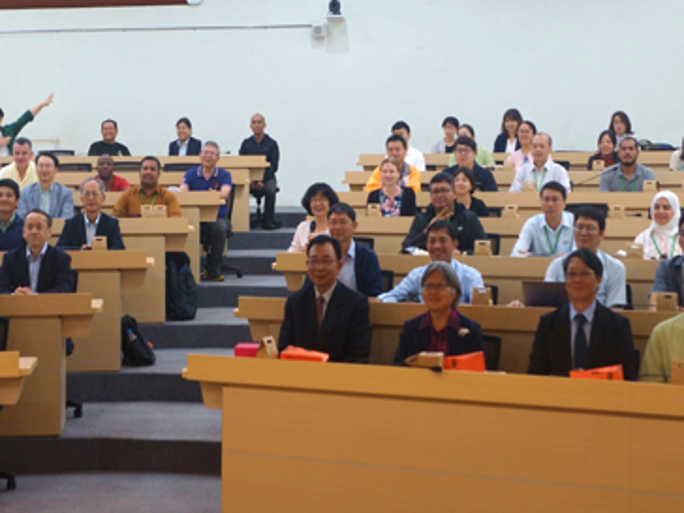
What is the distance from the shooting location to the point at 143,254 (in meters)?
4.97

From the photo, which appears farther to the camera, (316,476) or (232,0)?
(232,0)

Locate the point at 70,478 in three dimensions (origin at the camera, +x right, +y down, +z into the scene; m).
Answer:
(-1.01, 0.83, 3.97)

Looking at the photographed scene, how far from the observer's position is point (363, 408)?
3.06 metres

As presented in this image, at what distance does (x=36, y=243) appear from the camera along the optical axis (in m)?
4.78

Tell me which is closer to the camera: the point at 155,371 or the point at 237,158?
the point at 155,371

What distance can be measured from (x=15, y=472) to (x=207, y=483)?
771 mm

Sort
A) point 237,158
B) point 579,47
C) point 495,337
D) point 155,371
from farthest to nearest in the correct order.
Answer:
point 579,47 → point 237,158 → point 155,371 → point 495,337

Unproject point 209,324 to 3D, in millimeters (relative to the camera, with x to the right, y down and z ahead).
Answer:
(-666, 339, 5400)

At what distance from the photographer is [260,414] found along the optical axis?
3179 mm

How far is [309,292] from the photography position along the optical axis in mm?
3863

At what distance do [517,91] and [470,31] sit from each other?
701mm

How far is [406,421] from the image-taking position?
3.01 metres

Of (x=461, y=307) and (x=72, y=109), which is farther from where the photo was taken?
(x=72, y=109)

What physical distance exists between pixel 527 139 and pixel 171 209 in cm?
310

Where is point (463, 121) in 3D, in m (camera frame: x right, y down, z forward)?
(1.11, -1.25, 10.12)

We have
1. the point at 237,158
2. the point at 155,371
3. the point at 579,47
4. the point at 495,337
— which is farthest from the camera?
the point at 579,47

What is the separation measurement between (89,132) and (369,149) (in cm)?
266

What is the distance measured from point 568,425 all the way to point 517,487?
0.22m

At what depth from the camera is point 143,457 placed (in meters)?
4.07

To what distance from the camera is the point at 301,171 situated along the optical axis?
10182 millimetres

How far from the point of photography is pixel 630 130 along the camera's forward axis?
9.17m

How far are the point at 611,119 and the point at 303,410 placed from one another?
6.86 m
